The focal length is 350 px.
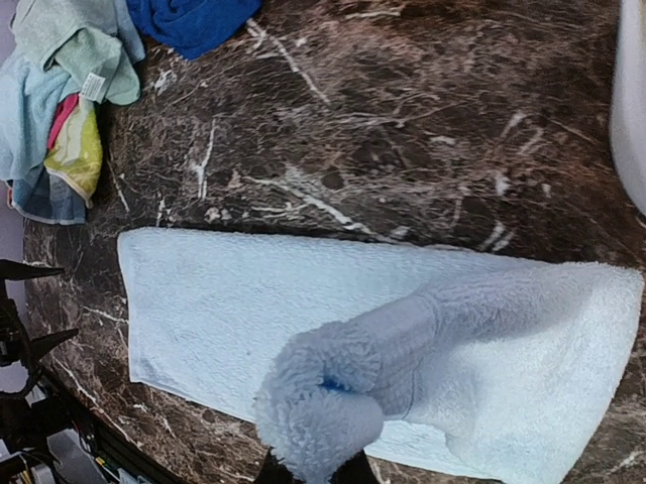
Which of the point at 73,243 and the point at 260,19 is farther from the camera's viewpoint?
the point at 73,243

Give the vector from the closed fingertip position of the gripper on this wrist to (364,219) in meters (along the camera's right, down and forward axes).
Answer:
(0.034, -0.068, 0.138)

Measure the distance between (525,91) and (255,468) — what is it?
390 mm

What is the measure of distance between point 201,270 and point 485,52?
0.914 ft

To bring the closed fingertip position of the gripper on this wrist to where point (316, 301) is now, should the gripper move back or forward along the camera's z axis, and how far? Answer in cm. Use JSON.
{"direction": "forward", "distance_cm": 15.4}

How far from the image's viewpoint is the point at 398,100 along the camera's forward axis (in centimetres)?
21.7

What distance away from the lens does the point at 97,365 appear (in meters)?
0.390

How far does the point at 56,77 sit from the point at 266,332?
0.355 m

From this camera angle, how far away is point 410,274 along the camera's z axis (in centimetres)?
21.5

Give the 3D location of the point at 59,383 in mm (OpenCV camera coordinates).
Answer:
(-452, 250, 463)

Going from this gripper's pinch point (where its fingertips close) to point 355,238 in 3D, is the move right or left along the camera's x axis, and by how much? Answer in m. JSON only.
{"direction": "right", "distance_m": 0.028}

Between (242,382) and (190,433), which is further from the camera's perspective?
(190,433)

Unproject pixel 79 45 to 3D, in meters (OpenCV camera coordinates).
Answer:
(-0.243, -0.204, 0.260)

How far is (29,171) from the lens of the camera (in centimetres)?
36.2

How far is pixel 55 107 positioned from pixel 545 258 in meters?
0.496

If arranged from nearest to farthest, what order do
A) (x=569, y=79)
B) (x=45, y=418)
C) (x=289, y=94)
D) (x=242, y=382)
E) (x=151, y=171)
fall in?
1. (x=569, y=79)
2. (x=289, y=94)
3. (x=242, y=382)
4. (x=151, y=171)
5. (x=45, y=418)

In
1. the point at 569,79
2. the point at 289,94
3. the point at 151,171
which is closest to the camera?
the point at 569,79

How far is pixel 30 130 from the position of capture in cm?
30.9

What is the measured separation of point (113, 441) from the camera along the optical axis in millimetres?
399

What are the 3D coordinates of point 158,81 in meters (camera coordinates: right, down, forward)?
(-0.161, -0.168, 0.308)

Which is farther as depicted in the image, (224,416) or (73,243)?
(73,243)

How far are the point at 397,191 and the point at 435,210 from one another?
1.12 inches

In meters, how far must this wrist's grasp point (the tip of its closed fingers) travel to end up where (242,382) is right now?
0.208

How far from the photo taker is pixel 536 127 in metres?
0.181

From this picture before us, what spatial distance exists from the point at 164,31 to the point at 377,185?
0.257 metres

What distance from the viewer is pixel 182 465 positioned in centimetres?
33.5

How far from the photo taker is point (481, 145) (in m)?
0.197
